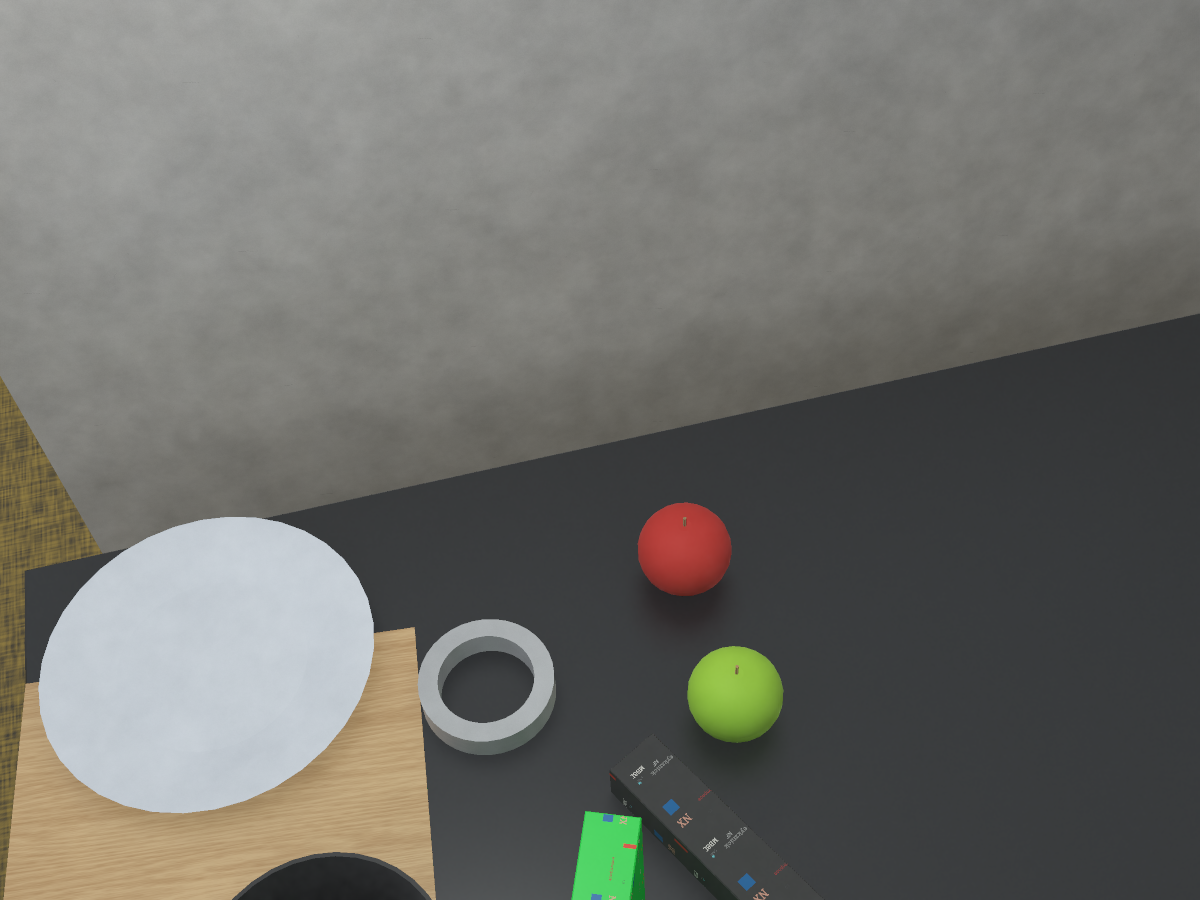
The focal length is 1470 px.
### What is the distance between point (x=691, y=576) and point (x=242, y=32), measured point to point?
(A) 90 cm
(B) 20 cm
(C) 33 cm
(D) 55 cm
(D)

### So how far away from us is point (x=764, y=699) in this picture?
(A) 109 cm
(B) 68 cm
(A)

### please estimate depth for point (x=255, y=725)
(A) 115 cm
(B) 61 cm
(A)

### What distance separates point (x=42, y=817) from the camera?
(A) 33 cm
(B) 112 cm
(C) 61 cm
(B)

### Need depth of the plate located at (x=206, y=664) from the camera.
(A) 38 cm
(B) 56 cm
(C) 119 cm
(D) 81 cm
(C)

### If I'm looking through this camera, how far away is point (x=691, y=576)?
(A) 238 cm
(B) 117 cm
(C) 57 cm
(B)

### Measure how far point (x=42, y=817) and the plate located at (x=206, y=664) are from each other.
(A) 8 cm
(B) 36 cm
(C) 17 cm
(C)

